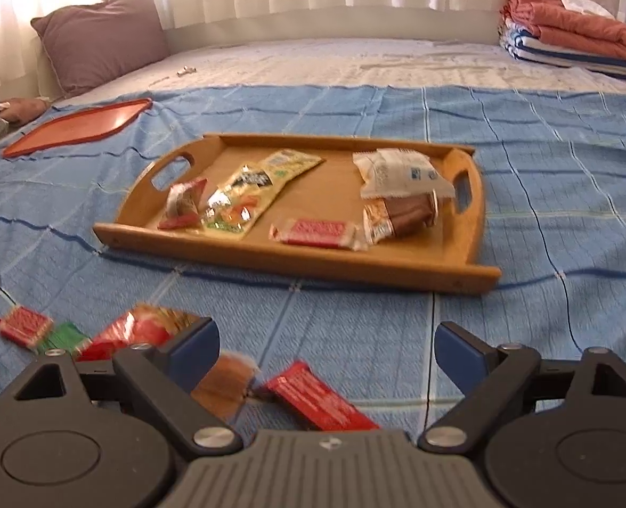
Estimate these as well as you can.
At which pixel can you see a brown packet, and how far away, in mm? (225, 381), 220 mm
Can you see a dark red bar? yes
From where the camera is, is pixel (162, 49) the more distant one compared to pixel (222, 362)? yes
Tell me by how much pixel (286, 63) is farther from the camera than pixel (184, 427). Pixel (286, 63) is farther by 1052 mm.
